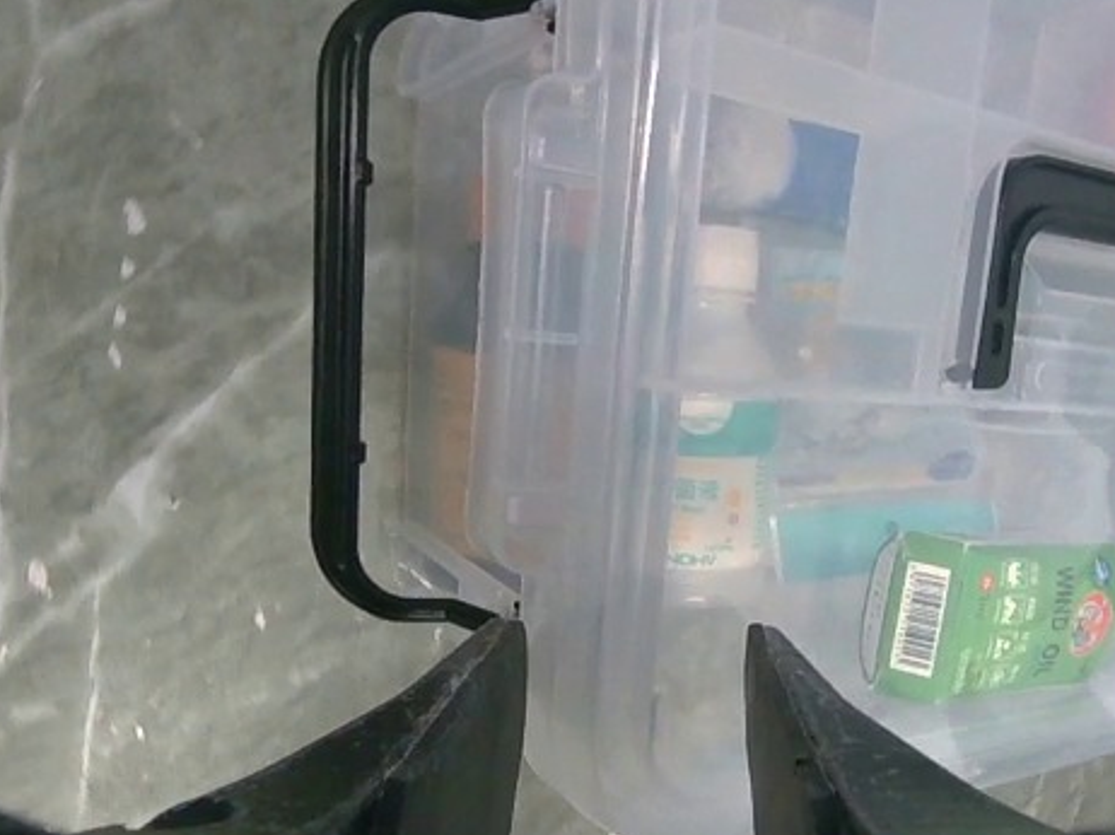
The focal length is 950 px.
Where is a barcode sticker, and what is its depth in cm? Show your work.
Position in the image: (923, 609)
Edge pixels: (910, 674), (929, 564)
Apparent size = sqrt((929 - 910)**2 + (674 - 564)**2) = 112 px
Actual size ~ 2.2 cm
Distance = focal length * actual size / apparent size = 950 * 2.2 / 112 = 18.7 cm
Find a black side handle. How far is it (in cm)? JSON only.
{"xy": [1051, 196], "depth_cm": 16.0}
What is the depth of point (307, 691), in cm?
24.9
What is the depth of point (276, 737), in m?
0.247
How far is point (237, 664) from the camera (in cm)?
23.8
